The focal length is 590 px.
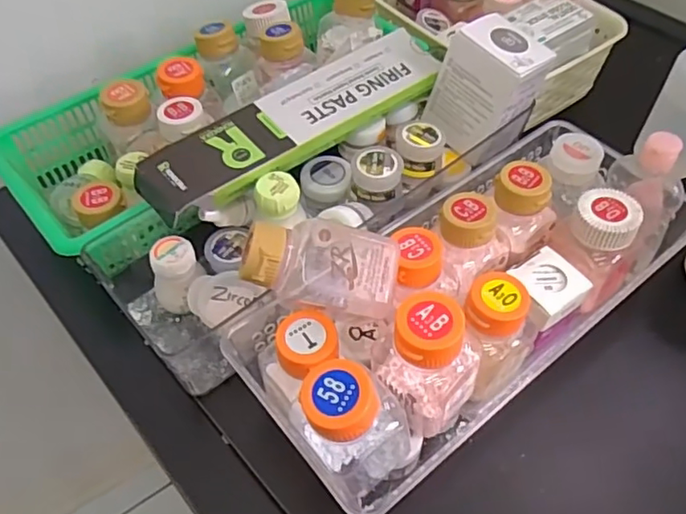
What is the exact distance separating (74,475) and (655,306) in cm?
90.0

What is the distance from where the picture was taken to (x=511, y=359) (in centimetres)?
30.7

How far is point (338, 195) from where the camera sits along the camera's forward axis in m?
0.39

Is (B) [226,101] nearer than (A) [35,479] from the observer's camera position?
Yes

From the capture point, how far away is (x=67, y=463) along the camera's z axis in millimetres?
936

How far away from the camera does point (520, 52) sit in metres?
0.36

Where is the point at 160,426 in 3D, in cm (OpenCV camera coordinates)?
(-10.0, 9.3, 32.3)

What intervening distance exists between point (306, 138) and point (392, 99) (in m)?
0.07

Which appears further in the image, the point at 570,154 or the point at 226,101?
the point at 226,101

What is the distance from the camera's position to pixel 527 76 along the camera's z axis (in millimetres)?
360

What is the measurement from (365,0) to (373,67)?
0.09 metres

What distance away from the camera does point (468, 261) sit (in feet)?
1.14

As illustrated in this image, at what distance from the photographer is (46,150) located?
1.339ft

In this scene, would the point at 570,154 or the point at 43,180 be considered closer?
the point at 570,154

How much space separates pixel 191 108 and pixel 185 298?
121 millimetres

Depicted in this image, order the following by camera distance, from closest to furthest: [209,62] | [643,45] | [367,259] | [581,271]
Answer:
[367,259] → [581,271] → [209,62] → [643,45]

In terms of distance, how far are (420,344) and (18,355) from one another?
0.77 m

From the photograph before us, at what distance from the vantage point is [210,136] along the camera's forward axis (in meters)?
0.34

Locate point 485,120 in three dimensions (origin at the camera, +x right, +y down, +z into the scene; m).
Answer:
(0.092, -0.088, 0.380)

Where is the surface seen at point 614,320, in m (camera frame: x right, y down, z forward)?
(0.179, 0.042, 0.389)

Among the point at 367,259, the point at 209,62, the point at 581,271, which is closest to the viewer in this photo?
the point at 367,259

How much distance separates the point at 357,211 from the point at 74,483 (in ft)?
2.71

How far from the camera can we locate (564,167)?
350mm
